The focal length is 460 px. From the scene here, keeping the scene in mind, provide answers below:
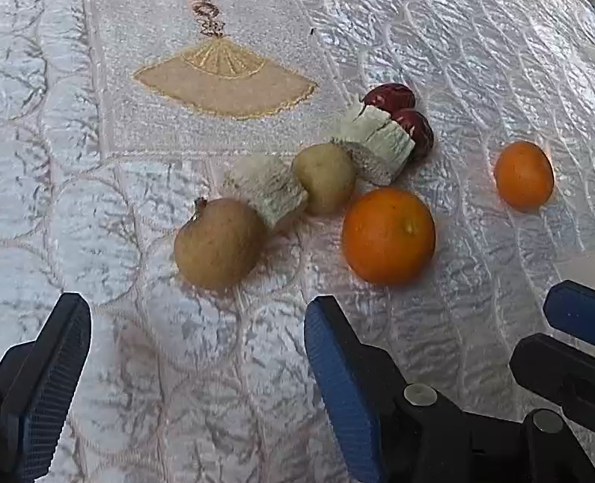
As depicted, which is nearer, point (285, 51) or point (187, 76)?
point (187, 76)

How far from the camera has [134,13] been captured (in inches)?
6.94

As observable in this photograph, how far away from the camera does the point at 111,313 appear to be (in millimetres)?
134

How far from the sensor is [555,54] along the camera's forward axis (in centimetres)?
29.5

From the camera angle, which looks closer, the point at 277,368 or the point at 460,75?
the point at 277,368

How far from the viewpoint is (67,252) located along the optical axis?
13.4 cm

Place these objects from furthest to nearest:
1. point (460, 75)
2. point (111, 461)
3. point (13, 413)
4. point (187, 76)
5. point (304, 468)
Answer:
point (460, 75) → point (187, 76) → point (304, 468) → point (111, 461) → point (13, 413)

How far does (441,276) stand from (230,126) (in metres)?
0.104

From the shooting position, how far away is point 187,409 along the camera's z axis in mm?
133

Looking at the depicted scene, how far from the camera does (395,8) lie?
0.239 m

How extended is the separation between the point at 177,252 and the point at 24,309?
52mm

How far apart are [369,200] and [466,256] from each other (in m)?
0.066

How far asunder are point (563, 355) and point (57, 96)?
0.640ft

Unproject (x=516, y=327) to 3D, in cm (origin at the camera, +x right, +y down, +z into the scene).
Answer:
(10.1, 4.0, 19.1)

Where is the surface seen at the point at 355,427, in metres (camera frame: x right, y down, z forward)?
(0.013, 0.036, 0.085)

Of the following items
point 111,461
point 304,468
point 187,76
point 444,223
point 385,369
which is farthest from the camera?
point 444,223

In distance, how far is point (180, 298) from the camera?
14.3 cm

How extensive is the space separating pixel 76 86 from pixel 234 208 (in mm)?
83

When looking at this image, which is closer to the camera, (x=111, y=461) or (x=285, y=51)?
(x=111, y=461)

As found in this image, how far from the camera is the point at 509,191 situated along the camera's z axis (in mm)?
204

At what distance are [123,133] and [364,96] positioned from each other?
100 mm

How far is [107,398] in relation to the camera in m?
0.124

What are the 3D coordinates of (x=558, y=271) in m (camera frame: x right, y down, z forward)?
(0.138, 0.018, 0.213)
